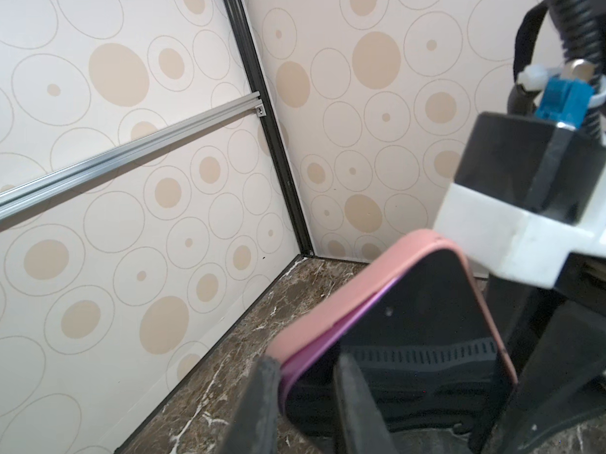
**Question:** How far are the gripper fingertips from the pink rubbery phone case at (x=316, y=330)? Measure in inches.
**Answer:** 0.5 inches

